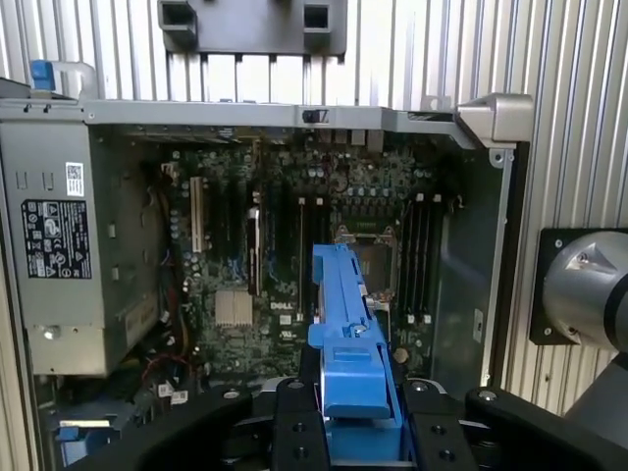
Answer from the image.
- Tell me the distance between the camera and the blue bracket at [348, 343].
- 13.2 cm.
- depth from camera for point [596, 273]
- 45.5 cm, roughly.
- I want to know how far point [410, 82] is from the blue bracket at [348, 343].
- That's roughly 40.9 cm.
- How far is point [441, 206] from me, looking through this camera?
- Close to 46.6 cm.
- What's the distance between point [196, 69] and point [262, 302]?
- I'd say 28.5 cm.
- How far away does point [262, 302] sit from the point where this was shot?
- I'd estimate 48.3 cm.
